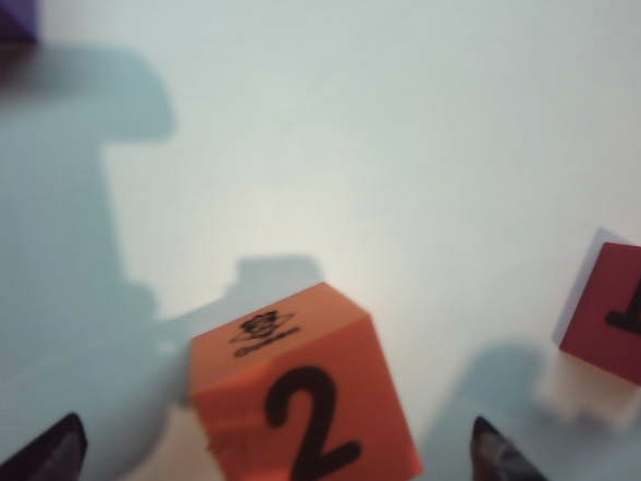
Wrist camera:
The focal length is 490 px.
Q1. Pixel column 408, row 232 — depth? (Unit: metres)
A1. ~0.191 m

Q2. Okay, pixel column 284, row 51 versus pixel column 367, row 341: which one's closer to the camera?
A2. pixel column 367, row 341

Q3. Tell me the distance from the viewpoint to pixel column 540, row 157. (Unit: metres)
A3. ~0.202 m

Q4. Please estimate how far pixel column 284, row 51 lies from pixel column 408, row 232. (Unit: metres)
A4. ~0.080 m

